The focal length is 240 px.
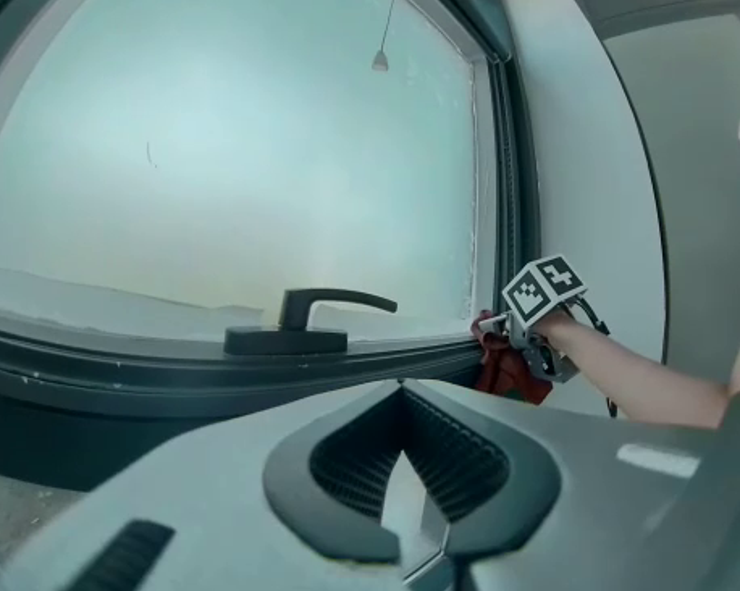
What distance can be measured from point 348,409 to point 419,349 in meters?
0.244

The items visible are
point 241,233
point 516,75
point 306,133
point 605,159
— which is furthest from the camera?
point 516,75

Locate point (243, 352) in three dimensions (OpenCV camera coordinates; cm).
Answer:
(-10.5, 4.9, 19.4)

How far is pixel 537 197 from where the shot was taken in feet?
1.454

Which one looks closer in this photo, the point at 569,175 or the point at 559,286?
the point at 559,286

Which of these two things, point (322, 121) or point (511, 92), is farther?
point (511, 92)

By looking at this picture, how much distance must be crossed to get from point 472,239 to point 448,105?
300mm

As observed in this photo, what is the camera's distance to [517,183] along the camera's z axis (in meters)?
0.436

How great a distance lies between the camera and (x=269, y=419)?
0.081m

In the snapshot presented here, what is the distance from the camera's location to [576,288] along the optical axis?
0.245 m

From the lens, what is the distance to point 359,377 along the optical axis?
23.5cm

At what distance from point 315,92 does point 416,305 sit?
0.333 meters

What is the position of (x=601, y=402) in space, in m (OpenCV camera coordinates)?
(0.439, 0.226, 0.343)

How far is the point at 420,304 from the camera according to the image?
0.384 m

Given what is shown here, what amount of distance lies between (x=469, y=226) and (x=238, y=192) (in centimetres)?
42.7

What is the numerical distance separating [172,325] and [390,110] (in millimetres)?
398

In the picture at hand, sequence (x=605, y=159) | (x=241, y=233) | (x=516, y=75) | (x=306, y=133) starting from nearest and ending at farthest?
(x=241, y=233) < (x=306, y=133) < (x=605, y=159) < (x=516, y=75)

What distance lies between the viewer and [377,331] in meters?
0.332

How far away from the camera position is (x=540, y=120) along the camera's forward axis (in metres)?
0.435

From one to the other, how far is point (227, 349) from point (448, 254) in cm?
37.2

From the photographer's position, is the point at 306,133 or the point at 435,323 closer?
the point at 306,133

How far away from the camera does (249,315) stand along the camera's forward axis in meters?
0.223

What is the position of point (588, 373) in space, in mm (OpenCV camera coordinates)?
(261, 104, 229)
